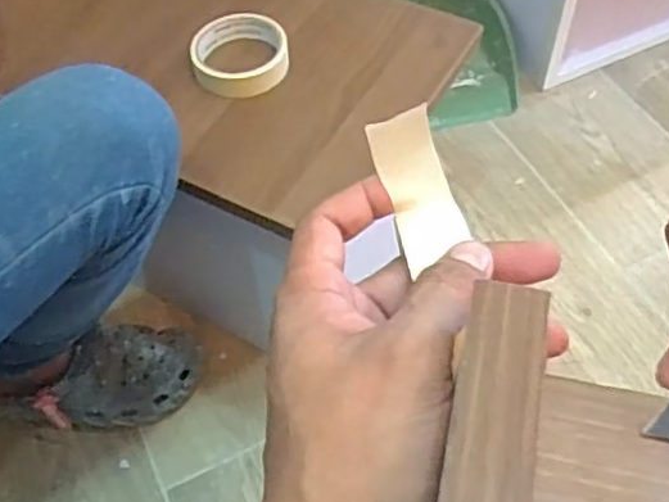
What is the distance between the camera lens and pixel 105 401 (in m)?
0.857

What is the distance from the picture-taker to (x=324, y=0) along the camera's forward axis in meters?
0.780

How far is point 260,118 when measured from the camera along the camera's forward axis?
2.284ft

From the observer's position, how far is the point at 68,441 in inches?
34.20

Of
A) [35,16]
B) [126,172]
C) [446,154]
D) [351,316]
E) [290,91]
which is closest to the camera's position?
[351,316]

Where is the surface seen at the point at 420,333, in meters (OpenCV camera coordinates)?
(0.025, 0.024, 0.226)

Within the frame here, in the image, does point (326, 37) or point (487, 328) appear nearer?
point (487, 328)

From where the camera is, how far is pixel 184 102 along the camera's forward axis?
705 mm

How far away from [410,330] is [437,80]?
21.69 inches

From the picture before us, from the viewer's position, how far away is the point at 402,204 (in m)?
0.306

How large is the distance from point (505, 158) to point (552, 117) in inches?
4.49

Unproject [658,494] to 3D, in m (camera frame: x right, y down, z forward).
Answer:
(0.087, 0.066, 0.211)

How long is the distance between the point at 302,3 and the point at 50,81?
1.084 feet

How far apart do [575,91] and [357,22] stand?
512 millimetres

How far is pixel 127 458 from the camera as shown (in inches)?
33.55

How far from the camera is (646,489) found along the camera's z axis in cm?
21.3

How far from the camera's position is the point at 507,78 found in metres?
1.152

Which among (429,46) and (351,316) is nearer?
(351,316)

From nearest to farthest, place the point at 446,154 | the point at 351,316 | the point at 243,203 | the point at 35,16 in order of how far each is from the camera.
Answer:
1. the point at 351,316
2. the point at 243,203
3. the point at 35,16
4. the point at 446,154

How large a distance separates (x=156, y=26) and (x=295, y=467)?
2.105 ft

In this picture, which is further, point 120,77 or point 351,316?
point 120,77

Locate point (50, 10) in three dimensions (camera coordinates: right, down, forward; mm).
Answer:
(-301, -255, 812)

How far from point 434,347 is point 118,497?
70.3 centimetres
